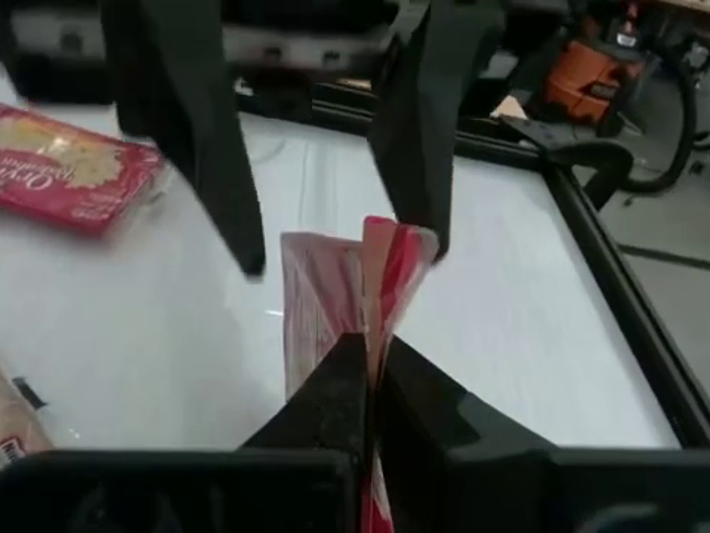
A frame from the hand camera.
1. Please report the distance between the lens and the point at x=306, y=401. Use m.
0.070 m
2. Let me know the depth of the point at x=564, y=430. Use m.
0.298 m
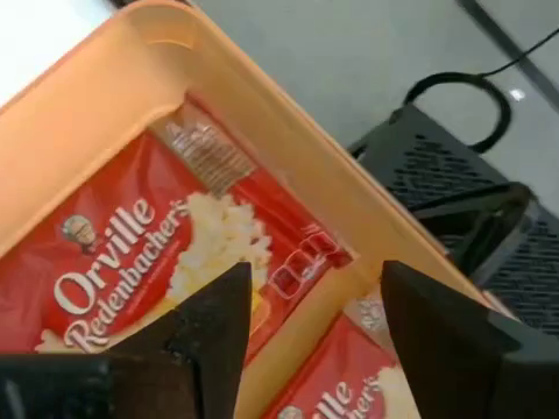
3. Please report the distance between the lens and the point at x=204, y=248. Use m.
0.160 m
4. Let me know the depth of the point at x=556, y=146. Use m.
1.325 m
